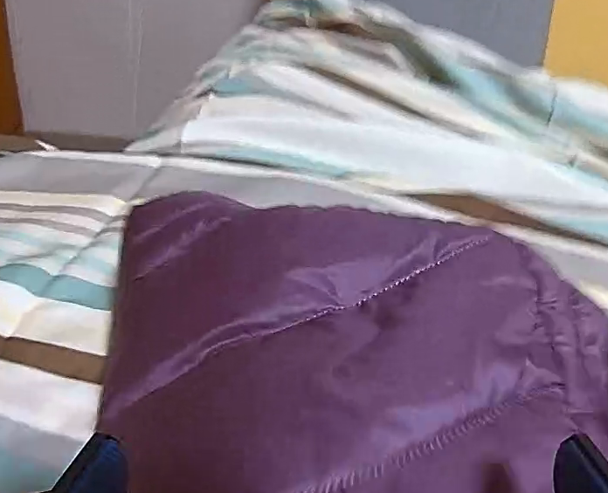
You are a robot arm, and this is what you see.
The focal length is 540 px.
### Guess how far the point at (31, 95) is from the lens.
About 137 centimetres from the camera.

### Taking depth into account, what's the distance between the point at (304, 181) and the point at (507, 5)?
Approximately 55 centimetres.

### Tell me how much more distant the point at (463, 141) is than the point at (37, 305).
By about 19 centimetres.

